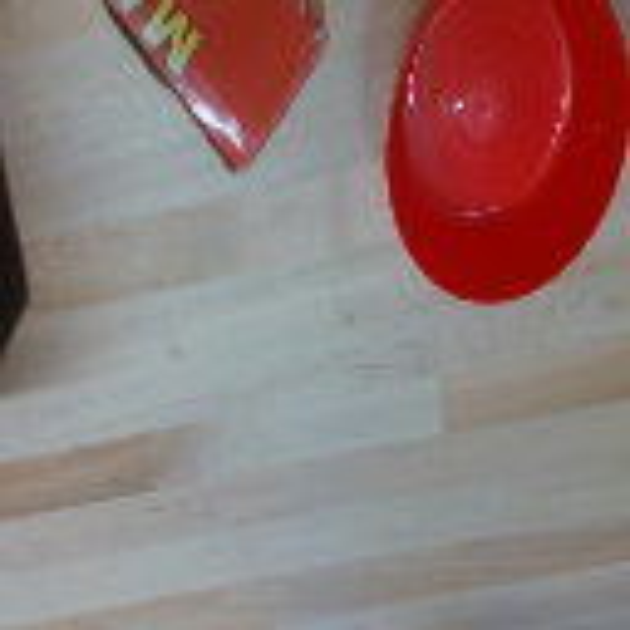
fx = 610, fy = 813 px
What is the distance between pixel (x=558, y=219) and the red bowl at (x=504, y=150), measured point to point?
4.4 centimetres

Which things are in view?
Red dish, red package with yellow letters, dark object at the edge, wooden surface

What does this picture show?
A round red dish and part of a glossy red packet or box with yellow lettering sit on a pale wooden surface, with a dark object just visible at the left edge.

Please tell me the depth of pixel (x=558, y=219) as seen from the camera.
35.6 centimetres

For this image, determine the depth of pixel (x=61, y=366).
39.4 centimetres

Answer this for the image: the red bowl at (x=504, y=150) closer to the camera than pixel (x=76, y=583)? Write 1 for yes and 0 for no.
1

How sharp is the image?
The image is somewhat blurry and low in detail.

